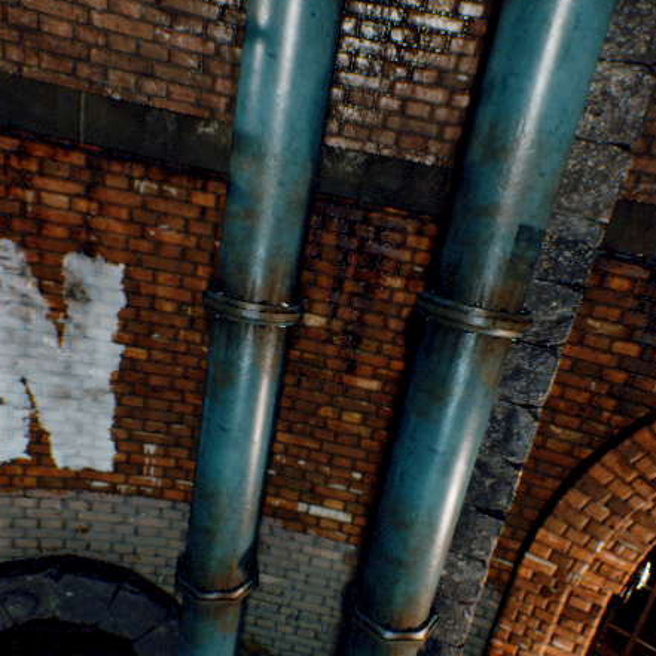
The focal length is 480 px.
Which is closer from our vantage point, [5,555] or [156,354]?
[156,354]

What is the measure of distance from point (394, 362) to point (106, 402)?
6.84 ft

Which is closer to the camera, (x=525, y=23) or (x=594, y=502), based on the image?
(x=525, y=23)

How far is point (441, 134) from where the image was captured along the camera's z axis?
118 inches

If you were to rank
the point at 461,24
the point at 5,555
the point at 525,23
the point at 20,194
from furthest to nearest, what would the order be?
the point at 5,555, the point at 20,194, the point at 461,24, the point at 525,23

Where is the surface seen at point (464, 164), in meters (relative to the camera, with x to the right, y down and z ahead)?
(0.73, -0.85, 2.59)

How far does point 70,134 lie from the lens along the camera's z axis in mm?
2950

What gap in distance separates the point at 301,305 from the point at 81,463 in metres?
2.14

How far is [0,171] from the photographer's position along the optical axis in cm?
303

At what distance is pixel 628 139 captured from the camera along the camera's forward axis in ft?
8.47

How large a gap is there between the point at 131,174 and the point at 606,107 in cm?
276

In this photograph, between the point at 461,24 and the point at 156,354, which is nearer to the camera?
the point at 461,24

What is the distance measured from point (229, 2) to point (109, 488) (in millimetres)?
3351

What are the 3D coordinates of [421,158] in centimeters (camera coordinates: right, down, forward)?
(59, -103, 303)

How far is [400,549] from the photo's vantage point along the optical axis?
2849 mm

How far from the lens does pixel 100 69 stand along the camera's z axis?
2990 mm

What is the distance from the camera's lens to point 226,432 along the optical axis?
113 inches

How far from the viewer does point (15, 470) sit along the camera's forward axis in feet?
11.4

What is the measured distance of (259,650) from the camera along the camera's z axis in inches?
155

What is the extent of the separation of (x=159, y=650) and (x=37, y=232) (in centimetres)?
335

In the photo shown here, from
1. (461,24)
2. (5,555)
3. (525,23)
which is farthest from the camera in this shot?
(5,555)

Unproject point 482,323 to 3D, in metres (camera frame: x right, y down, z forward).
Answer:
(0.80, -0.01, 2.44)

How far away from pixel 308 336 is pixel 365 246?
2.38ft
